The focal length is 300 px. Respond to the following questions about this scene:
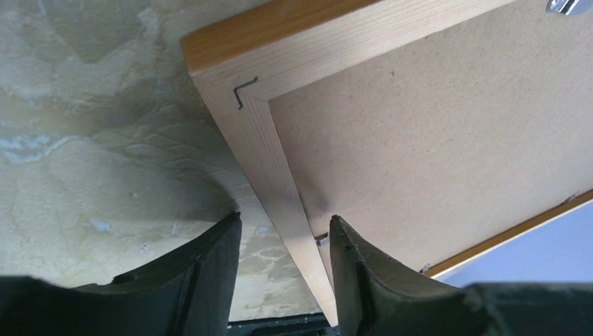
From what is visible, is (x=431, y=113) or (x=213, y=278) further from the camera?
(x=431, y=113)

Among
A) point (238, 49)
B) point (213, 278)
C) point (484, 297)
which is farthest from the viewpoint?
point (213, 278)

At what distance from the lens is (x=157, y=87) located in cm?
8.8

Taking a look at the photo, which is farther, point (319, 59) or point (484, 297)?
point (319, 59)

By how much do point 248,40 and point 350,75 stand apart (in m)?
0.04

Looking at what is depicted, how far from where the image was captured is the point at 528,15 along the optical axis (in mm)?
107

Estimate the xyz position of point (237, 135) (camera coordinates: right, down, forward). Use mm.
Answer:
(-18, -10, 85)

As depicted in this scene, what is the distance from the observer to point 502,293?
1.28 inches

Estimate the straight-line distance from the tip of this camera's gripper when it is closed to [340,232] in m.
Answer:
0.04

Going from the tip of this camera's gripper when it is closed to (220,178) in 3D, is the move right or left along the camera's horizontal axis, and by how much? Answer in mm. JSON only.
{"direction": "left", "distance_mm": 26}

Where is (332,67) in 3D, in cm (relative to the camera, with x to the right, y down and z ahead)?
(0.8, -2.8, 8.0)

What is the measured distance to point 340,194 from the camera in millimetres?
148

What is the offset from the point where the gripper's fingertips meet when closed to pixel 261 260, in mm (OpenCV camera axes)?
(-18, 34, 45)

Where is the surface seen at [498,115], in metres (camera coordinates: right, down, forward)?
(0.100, -0.028, 0.150)

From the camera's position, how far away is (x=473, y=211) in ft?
0.82

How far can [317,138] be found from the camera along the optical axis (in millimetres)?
113

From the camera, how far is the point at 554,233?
0.47 m

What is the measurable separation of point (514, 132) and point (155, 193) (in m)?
0.19

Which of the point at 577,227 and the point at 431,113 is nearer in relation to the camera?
the point at 431,113

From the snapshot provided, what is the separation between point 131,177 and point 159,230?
3.7 centimetres

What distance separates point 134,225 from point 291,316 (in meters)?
0.24

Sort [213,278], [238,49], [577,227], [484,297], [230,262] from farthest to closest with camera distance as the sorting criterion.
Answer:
1. [577,227]
2. [230,262]
3. [213,278]
4. [238,49]
5. [484,297]

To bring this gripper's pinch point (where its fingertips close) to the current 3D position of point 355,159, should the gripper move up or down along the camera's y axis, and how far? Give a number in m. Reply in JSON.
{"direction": "up", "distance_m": 0.029}

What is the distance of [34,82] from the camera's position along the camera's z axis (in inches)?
2.96

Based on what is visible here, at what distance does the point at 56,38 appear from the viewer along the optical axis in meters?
0.07

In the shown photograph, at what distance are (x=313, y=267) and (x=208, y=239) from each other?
92 millimetres

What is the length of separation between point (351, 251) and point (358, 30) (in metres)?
0.06
